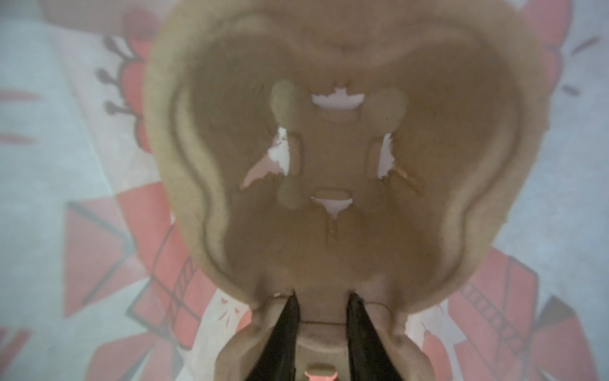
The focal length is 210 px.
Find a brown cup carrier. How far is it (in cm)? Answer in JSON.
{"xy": [426, 41], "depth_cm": 5.4}
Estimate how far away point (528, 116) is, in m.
0.054
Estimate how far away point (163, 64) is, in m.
0.051
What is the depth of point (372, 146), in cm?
10.0
